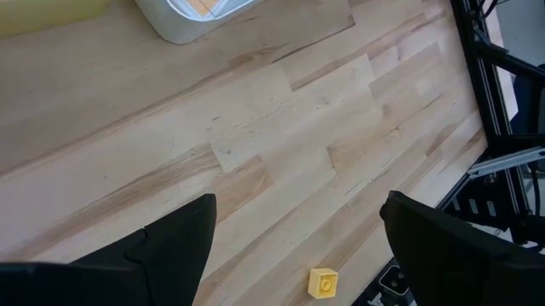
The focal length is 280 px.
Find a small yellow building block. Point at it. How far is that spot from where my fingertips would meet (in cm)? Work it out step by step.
Where the fingertips would meet: pixel (300, 203), depth ≈ 11.0 cm
Small yellow building block: pixel (324, 276), depth ≈ 36.2 cm
Ahead = object depth − fingertip depth = 36.2 − 11.0 = 25.2 cm
Right of the fingertips ≈ 5.6 cm
Down from the fingertips ≈ 14.1 cm
Total distance = √(ahead² + right² + down²) = √(25.2² + 5.6² + 14.1²) = 29.4 cm
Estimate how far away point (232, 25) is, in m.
0.312
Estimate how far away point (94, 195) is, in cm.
24.8
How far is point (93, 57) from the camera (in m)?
0.246
